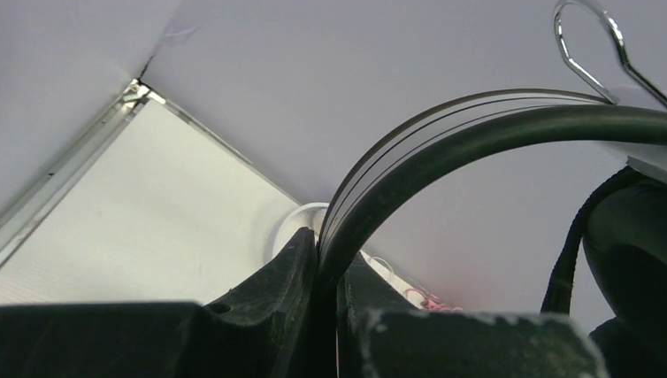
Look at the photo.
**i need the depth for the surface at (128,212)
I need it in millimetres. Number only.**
518

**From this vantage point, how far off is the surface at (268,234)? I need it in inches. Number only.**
25.4

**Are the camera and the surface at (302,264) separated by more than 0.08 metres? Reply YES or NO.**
YES

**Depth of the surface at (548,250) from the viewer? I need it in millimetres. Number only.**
610

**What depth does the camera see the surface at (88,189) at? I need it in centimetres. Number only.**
49.6

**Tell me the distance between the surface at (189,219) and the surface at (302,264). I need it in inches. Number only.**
20.0

